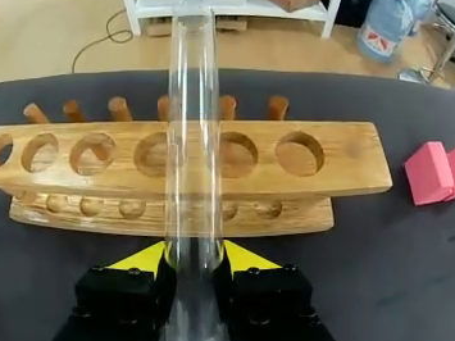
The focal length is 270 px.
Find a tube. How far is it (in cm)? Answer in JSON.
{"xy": [195, 335], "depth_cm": 8.1}
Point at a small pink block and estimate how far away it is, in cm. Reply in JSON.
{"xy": [428, 173], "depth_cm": 16.0}
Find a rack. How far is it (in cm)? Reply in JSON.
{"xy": [323, 13], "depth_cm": 132.6}
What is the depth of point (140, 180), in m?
0.105
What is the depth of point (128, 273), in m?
0.077
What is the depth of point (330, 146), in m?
0.110
